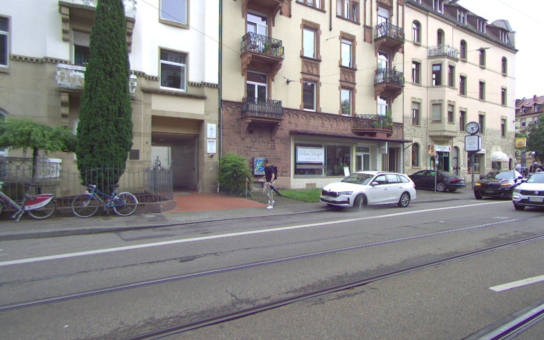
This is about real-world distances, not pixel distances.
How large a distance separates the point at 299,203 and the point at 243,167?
3842 millimetres

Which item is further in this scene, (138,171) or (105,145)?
(138,171)

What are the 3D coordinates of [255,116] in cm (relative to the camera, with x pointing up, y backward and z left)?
(297, -1826, 95)

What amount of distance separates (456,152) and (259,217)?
2890cm

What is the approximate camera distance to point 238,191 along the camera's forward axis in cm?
1530

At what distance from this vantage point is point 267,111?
18565 mm

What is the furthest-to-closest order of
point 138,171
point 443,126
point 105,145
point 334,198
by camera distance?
point 443,126 > point 138,171 > point 334,198 > point 105,145

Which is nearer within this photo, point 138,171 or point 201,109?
point 138,171

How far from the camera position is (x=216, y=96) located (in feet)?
58.7

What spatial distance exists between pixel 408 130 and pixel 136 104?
21.7 m

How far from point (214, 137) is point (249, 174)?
353 centimetres

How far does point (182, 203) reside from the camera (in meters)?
12.0

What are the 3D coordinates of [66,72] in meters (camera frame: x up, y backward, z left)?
(3.86, -13.19, 8.46)

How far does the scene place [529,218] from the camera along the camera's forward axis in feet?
30.1

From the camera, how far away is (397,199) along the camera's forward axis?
43.8 ft

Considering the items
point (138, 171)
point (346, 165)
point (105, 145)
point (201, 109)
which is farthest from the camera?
point (346, 165)

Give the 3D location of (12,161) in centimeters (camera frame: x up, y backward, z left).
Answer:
(30, -1123, 905)

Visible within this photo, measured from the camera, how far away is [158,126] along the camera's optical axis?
1694 centimetres

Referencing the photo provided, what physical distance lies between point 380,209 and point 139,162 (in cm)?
1134

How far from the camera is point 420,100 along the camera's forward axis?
91.2ft

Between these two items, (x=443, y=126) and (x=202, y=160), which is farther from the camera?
(x=443, y=126)

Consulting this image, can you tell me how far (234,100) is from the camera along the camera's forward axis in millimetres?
18410

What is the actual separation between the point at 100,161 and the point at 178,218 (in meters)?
3.17
